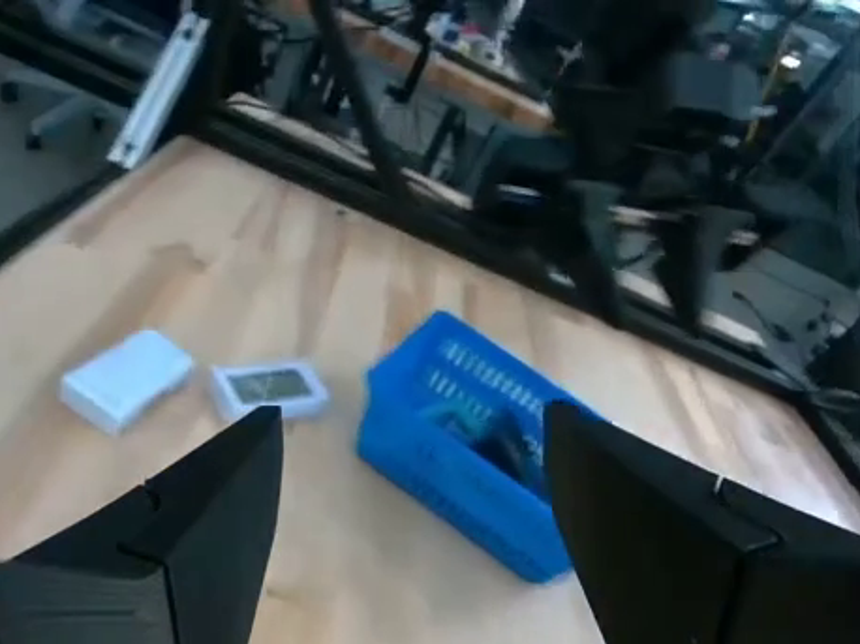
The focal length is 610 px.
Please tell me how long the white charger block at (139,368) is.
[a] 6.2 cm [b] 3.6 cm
a
